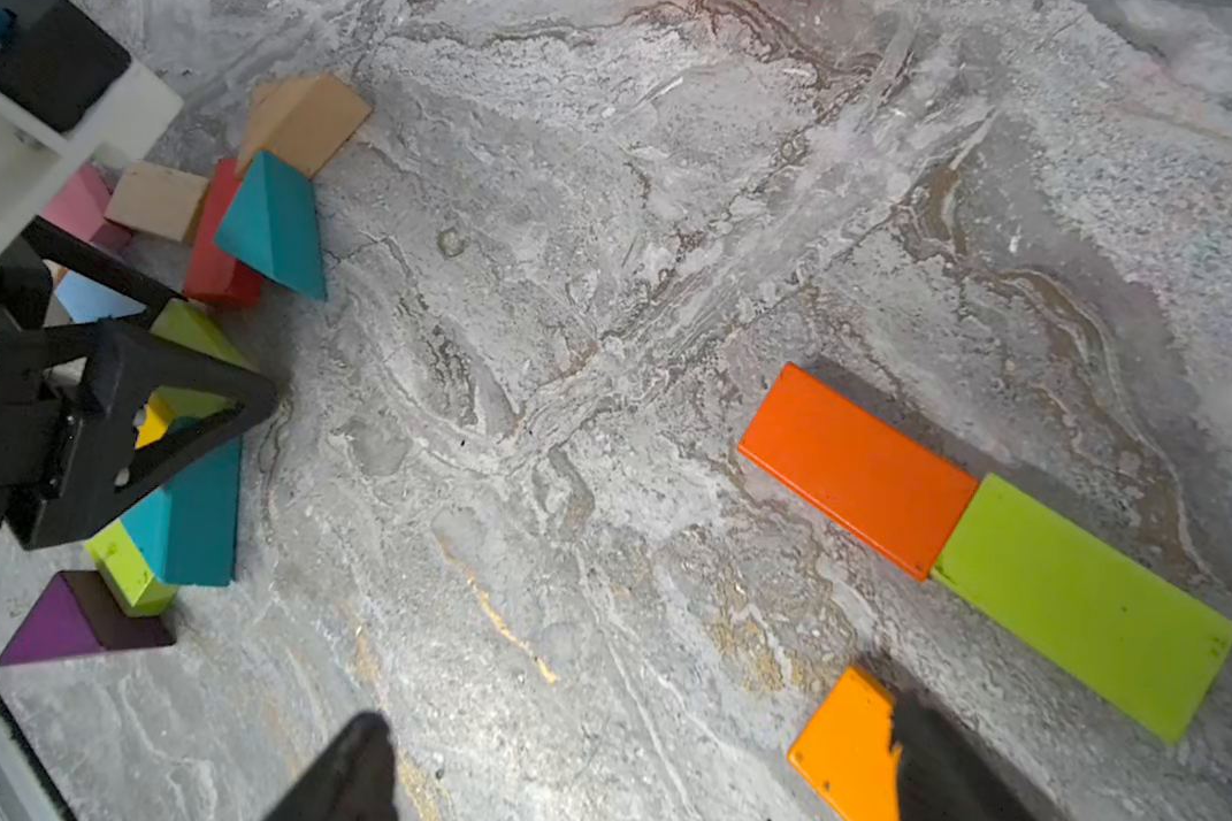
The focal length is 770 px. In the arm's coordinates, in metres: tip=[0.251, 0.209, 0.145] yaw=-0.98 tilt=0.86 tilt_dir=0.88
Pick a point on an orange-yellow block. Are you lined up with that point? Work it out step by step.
Orange-yellow block: pixel (840, 752)
Spot straight below the gripper: (807, 684)
Error right in the picture ≈ 0.010 m
Error up in the picture ≈ -0.014 m
Picture right, in the arm's axes = (cos(yaw), sin(yaw)) = (cos(-0.98), sin(-0.98)) = (0.557, -0.830)
Picture up, in the arm's axes = (-sin(yaw), cos(yaw)) = (0.830, 0.557)
Move = error right × picture right + error up × picture up = 0.010 × (0.557, -0.830) + (-0.014) × (0.830, 0.557) = (-0.006, -0.016) m
New position = tip + move = (0.251, 0.209) + (-0.006, -0.016) = (0.245, 0.193) m
Distance to move = √((-0.006)² + (-0.016)²) = 0.017 m
Lined up (within 0.02 m)? 0.017 < 0.02, so yes
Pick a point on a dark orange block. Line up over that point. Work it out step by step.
Dark orange block: pixel (879, 484)
Spot straight below the gripper: (807, 684)
Error right in the picture ≈ 0.025 m
Error up in the picture ≈ 0.048 m
Picture right, in the arm's axes = (cos(yaw), sin(yaw)) = (cos(-0.98), sin(-0.98)) = (0.557, -0.830)
Picture up, in the arm's axes = (-sin(yaw), cos(yaw)) = (0.830, 0.557)
Move = error right × picture right + error up × picture up = 0.025 × (0.557, -0.830) + 0.048 × (0.830, 0.557) = (0.054, 0.006) m
New position = tip + move = (0.251, 0.209) + (0.054, 0.006) = (0.305, 0.215) m
Distance to move = √(0.054² + 0.006²) = 0.054 m
Lined up before moving (within 0.02 m)? 0.054 ≥ 0.02, so no
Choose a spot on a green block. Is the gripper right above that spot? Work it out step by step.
Green block: pixel (1047, 580)
Spot straight below the gripper: (807, 684)
Error right in the picture ≈ 0.063 m
Error up in the picture ≈ 0.024 m
Picture right, in the arm's axes = (cos(yaw), sin(yaw)) = (cos(-0.98), sin(-0.98)) = (0.557, -0.830)
Picture up, in the arm's axes = (-sin(yaw), cos(yaw)) = (0.830, 0.557)
Move = error right × picture right + error up × picture up = 0.063 × (0.557, -0.830) + 0.024 × (0.830, 0.557) = (0.055, -0.039) m
New position = tip + move = (0.251, 0.209) + (0.055, -0.039) = (0.306, 0.170) m
Distance to move = √(0.055² + (-0.039)²) = 0.067 m
Lined up (within 0.02 m)? 0.067 ≥ 0.02, so no
